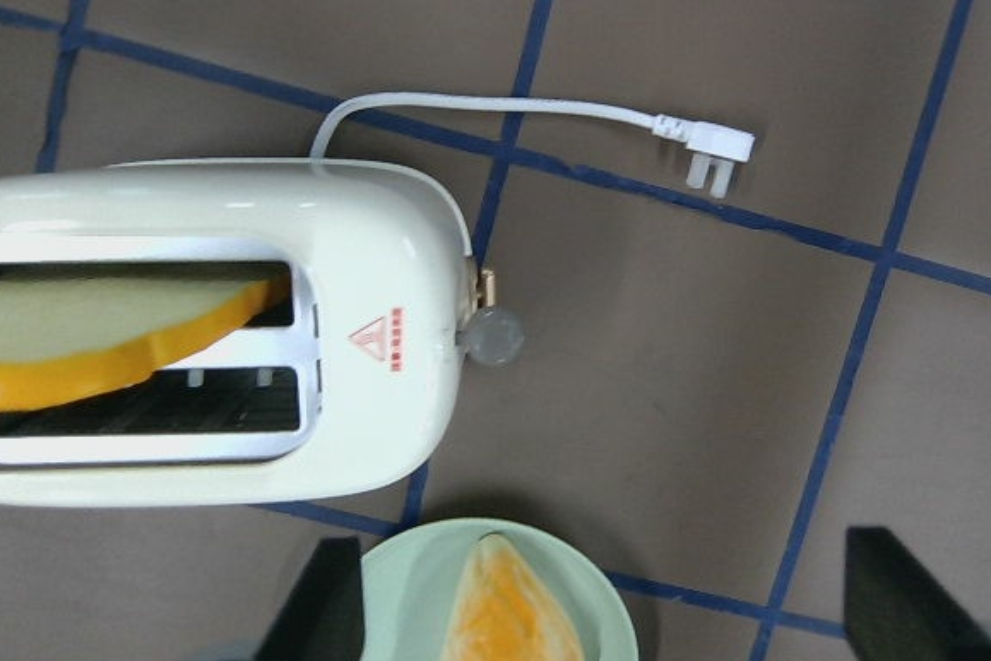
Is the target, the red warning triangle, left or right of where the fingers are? left
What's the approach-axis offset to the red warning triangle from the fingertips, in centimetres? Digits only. 14.4
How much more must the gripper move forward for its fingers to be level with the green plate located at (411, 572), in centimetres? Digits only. 30.0
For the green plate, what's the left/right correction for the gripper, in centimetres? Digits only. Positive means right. -8.9
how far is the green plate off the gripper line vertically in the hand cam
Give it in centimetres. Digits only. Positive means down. 16.4
